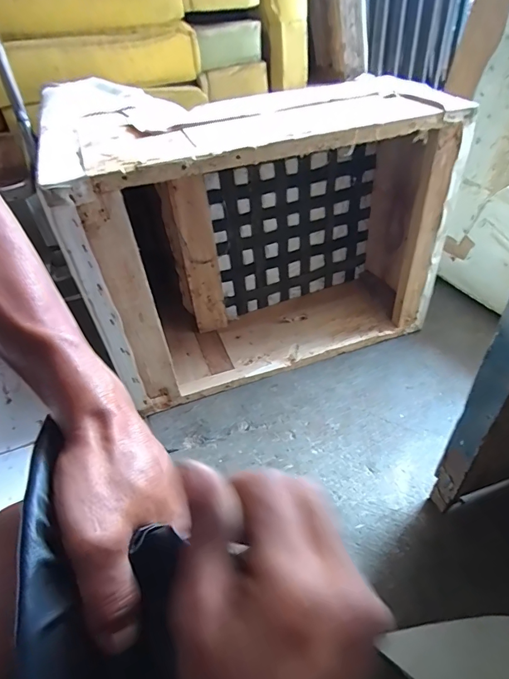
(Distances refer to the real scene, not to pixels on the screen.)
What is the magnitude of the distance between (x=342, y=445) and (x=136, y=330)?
455 mm

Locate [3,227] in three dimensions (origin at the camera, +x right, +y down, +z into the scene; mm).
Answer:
(-137, -60, 234)

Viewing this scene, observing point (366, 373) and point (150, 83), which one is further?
point (150, 83)

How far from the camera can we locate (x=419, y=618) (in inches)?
22.29

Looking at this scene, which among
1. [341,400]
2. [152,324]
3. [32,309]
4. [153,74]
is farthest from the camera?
[153,74]

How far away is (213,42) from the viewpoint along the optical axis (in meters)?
1.208

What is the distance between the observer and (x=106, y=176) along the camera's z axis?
1.945ft

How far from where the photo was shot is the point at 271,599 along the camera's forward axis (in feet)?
0.478

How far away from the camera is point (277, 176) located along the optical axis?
0.916 m

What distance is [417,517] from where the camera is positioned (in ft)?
2.243

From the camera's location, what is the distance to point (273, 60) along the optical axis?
1.285 m

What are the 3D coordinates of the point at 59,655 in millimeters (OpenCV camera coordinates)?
(-88, 143, 181)

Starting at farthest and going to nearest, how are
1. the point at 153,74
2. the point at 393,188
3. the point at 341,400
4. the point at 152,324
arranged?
the point at 153,74, the point at 393,188, the point at 341,400, the point at 152,324

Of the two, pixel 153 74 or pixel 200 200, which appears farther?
pixel 153 74

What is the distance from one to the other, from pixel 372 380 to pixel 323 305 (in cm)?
26.2

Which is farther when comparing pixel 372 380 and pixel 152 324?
pixel 372 380

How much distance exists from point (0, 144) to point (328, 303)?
35.02 inches

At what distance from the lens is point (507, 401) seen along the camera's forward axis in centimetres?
49.8

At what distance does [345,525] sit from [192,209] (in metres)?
0.670

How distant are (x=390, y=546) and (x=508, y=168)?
908 millimetres

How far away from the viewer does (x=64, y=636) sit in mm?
182

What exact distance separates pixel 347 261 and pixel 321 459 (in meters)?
0.586

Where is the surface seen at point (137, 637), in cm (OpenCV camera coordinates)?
(-5.8, 14.8, 19.8)
